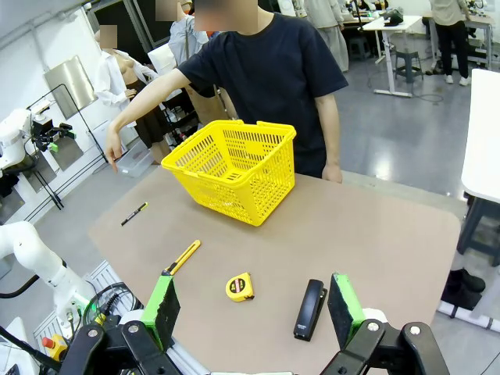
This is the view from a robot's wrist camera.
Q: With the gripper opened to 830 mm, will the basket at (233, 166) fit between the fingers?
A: Yes.
